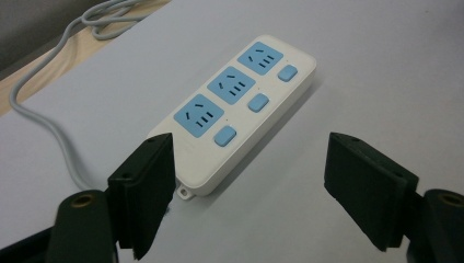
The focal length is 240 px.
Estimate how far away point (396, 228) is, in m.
0.069
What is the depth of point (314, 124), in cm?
22.7
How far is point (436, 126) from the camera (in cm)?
21.3
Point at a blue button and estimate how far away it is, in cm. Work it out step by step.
Position in the image: (225, 134)
Edges: (216, 143), (232, 128)
Size in pixels = √((232 − 216)² + (143 − 128)²) = 22 px
True size ≈ 1.8 cm
Distance = focal length × true size ÷ size in pixels = 240 × 1.8 ÷ 22 = 19.6 cm
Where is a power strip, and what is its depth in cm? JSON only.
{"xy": [225, 116], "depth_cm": 20.7}
